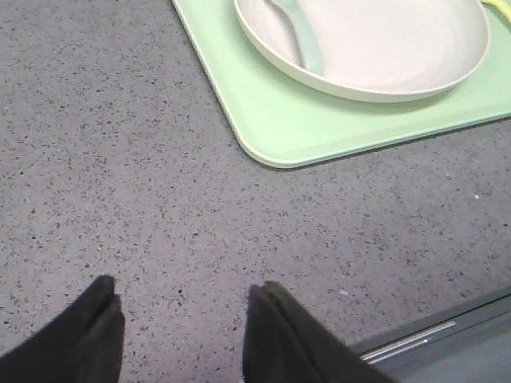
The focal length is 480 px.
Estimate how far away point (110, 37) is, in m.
0.416
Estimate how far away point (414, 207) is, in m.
0.348
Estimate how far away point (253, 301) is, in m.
0.118
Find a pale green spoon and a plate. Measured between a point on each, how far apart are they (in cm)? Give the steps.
Pale green spoon: pixel (290, 6), depth ≈ 43.8 cm
Plate: pixel (395, 42), depth ≈ 43.6 cm
Offset across the image ≈ 10.0 cm
Depth offset = 43.8 - 43.6 = 0.2 cm
Total distance = sqrt(offset across the image^2 + depth offset^2) = sqrt(10.0^2 + 0.2^2) = 10.0 cm
